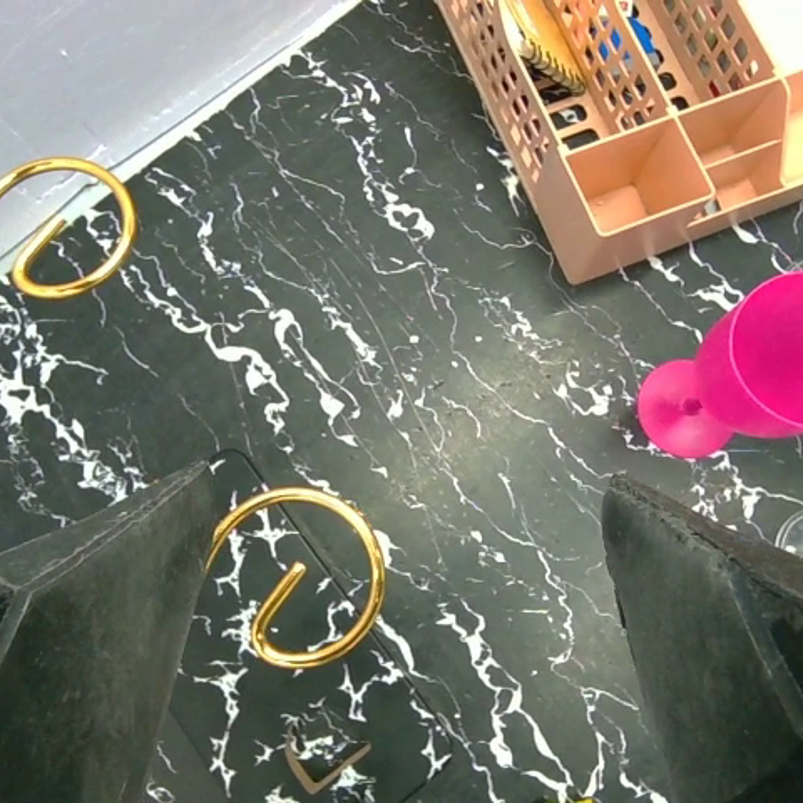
With respect to the gripper tips, the lateral displacement of the yellow spiral notebook is 3.4 inches right.
